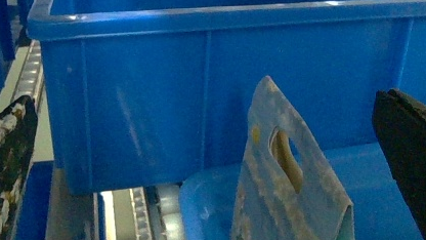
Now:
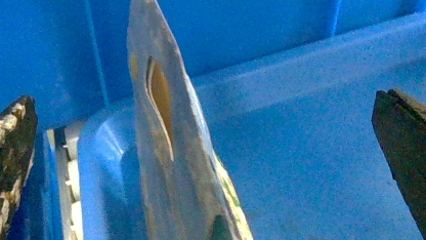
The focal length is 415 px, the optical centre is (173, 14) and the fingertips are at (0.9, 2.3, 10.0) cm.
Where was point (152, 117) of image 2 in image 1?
[273, 168]
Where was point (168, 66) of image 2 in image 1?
[294, 132]
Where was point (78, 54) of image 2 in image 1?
[189, 130]
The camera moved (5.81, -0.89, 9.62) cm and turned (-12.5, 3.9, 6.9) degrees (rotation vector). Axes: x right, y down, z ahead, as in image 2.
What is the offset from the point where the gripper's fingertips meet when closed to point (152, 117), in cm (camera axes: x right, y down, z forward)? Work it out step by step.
Match in image 1: (273, 168)
Lens distortion: small
Without the rotation = (273, 168) rotated by (12.5, -3.9, -6.9) degrees = (251, 60)
Shift in x = 251 - 152 = 99 px
Pixels from centre = 251 - 173 = 78 px
Depth = (focal length * move right - pixels from centre * move ahead) / shift = (415 * 5.81 - 78 * 9.62) / 99 = (2411.15 - 750.36) / 99 = 1660.79 / 99 = 16.8 cm
Right of the camera = (x - centre x) * depth / focal length = (152 - 173) * 16.8 / 415 = -0.9 cm
Down from the camera = (y - centre y) * depth / focal length = (117 - 14) * 16.8 / 415 = 4.2 cm
From the fingertips = (right, down, depth) - fingertips = (-0.9, 4.2, 16.8) - (0.9, 2.3, 10.0) = (-1.8, 1.9, 6.8) cm
Would the fingertips close on that exact spot? no
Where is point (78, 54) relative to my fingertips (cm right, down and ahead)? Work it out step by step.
Match in image 1: (189, 130)
Lens distortion: small
Without the rotation = (189, 130) rotated by (12.5, -3.9, -6.9) degrees = (169, 36)
Shift in x = 169 - 78 = 91 px
Pixels from centre = 169 - 173 = -4 px
Depth = (focal length * move right - pixels from centre * move ahead) / shift = (415 * 5.81 - (-4) * 9.62) / 91 = (2411.15 - (-38.48)) / 91 = 2449.63 / 91 = 26.9 cm
Right of the camera = (x - centre x) * depth / focal length = (78 - 173) * 26.9 / 415 = -6.2 cm
Down from the camera = (y - centre y) * depth / focal length = (54 - 14) * 26.9 / 415 = 2.6 cm
From the fingertips = (right, down, depth) - fingertips = (-6.2, 2.6, 26.9) - (0.9, 2.3, 10.0) = (-7.1, 0.3, 16.9) cm
Would the fingertips close on that exact spot? no
